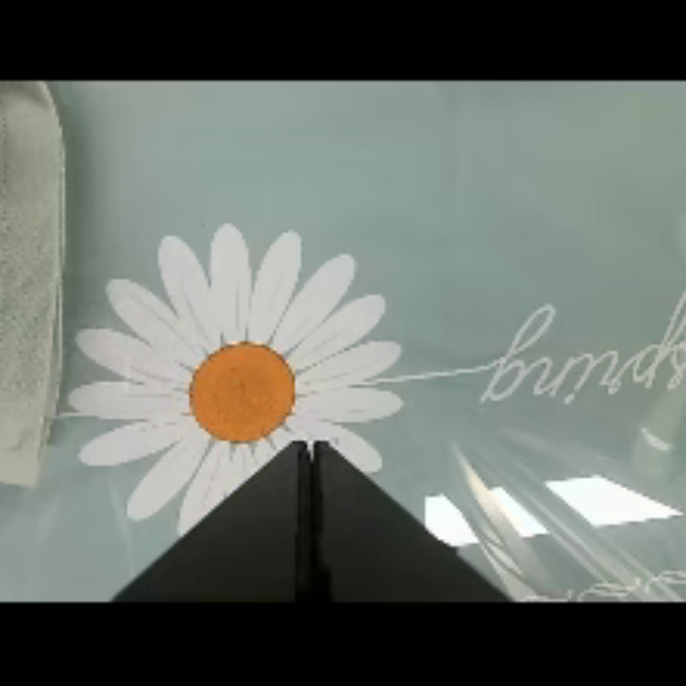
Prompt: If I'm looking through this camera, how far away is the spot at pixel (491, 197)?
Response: 27.3 cm

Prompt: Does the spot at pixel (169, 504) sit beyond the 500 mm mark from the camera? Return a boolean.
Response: false

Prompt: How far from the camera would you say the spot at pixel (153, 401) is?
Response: 25.8 cm

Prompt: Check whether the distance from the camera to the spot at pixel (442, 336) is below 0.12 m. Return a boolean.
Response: false

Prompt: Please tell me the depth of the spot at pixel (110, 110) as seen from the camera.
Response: 23.1 cm

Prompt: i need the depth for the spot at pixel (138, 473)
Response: 26.3 cm

